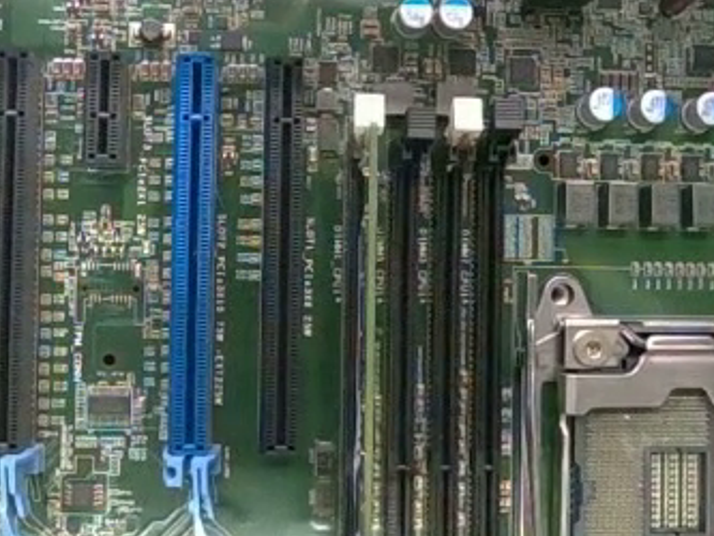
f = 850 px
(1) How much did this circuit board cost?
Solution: I can't tell from the photo.
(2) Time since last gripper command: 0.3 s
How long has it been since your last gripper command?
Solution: It has been 0.3 seconds since my last gripper command.
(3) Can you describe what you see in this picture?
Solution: I see a close-up of a green computer motherboard with black and blue expansion slots, memory slots with black and white latches, and part of a metal-framed processor socket.
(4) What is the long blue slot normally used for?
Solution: It is normally used for plugging an expansion card, such as a graphics card, into the board.
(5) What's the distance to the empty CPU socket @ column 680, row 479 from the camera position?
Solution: approx. 0.205 meters
